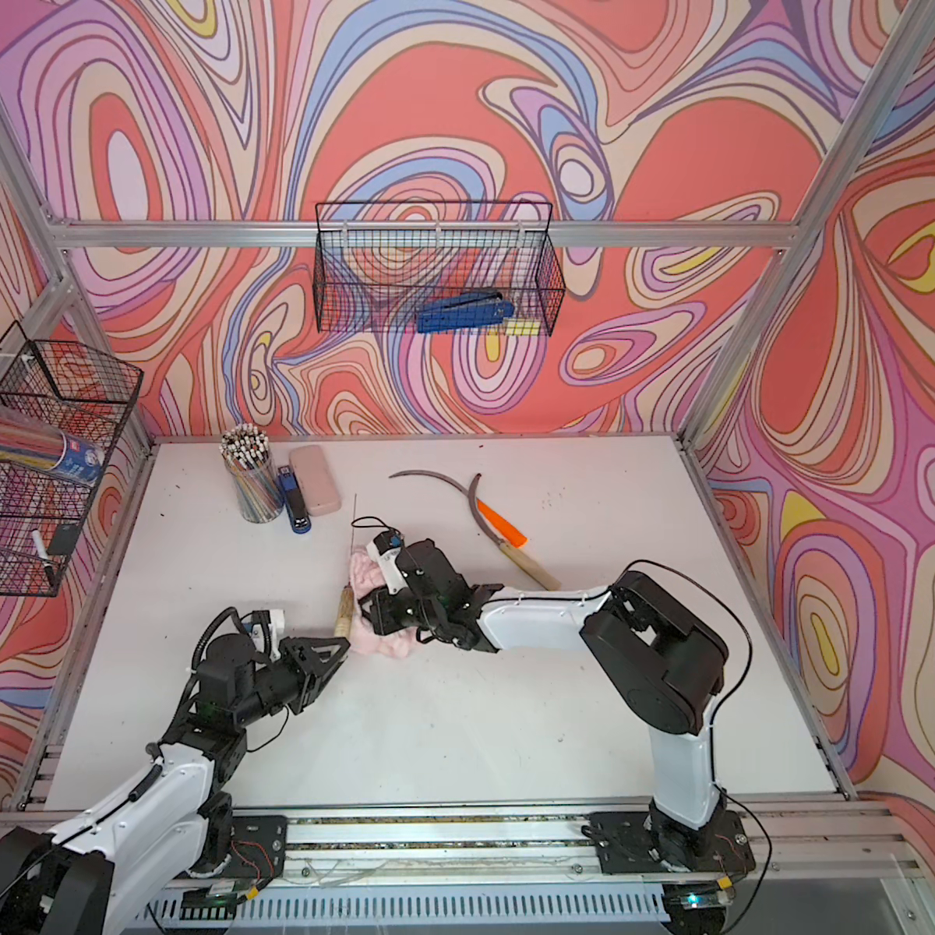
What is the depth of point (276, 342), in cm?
109.2
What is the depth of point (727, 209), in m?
0.911
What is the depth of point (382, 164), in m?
0.863
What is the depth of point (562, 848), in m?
0.764
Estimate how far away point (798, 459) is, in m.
0.933
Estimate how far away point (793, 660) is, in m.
0.955
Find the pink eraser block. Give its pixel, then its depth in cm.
(317, 478), 112.4 cm
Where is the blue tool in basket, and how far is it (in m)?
(490, 308), 0.874 m
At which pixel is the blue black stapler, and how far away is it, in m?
(292, 495), 1.079 m
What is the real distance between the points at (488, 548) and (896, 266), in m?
0.701
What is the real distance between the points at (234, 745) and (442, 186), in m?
0.839
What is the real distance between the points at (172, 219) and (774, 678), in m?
1.203
